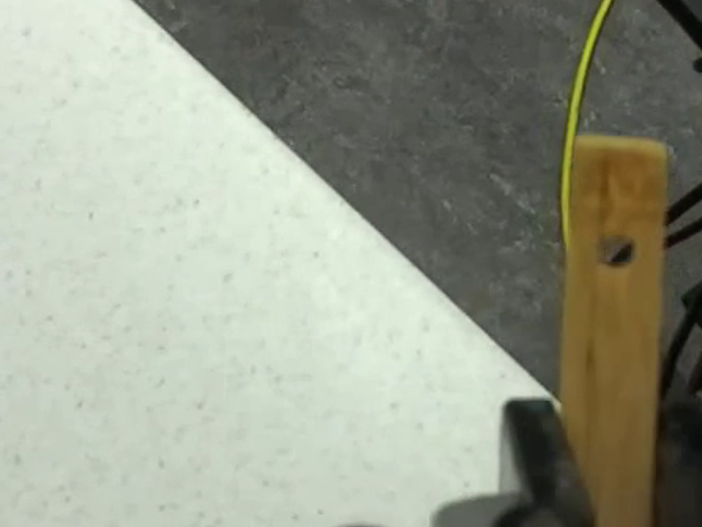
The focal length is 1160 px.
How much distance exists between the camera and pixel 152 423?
37.6cm

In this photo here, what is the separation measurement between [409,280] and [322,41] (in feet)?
4.03

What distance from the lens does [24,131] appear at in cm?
42.9

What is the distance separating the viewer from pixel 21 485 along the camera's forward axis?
0.37m

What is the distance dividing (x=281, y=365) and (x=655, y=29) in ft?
4.04

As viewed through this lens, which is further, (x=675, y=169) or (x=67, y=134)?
(x=675, y=169)

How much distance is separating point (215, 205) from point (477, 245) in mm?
1030

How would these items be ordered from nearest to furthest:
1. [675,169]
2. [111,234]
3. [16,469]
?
[16,469]
[111,234]
[675,169]

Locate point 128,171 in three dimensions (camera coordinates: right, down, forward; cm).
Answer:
(-7.9, -3.3, 41.6)

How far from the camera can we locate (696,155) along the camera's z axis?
4.630 ft

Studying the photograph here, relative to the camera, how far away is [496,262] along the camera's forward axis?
4.596ft

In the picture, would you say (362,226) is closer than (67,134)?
Yes

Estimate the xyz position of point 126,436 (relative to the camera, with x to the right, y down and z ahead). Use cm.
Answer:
(-7.3, 5.6, 37.6)

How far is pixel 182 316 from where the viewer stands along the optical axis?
15.34 inches

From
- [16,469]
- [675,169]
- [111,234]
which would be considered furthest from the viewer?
[675,169]

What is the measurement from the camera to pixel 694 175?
140.1 cm

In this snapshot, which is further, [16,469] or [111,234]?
[111,234]

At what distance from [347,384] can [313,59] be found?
4.043 feet

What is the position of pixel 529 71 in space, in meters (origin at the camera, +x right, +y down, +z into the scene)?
(0.230, -0.246, 1.498)

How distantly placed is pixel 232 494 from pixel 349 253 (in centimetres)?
8.9

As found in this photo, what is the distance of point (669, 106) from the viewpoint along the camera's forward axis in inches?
56.78

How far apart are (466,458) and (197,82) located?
171 mm

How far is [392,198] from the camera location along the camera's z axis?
4.794 ft
